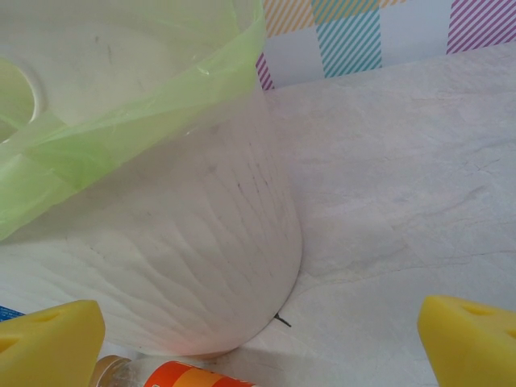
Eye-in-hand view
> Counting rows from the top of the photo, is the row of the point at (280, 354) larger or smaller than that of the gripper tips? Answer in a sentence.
The row number is larger for the point at (280, 354).
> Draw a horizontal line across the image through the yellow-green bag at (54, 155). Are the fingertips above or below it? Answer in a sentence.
In the image, the fingertips are below the yellow-green bag at (54, 155).
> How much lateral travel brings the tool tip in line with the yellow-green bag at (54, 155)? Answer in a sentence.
The side offset from the fingertips to the yellow-green bag works out to 5.9cm left.
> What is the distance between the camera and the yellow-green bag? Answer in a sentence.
From where the picture was taken, the yellow-green bag is about 9.0cm away.
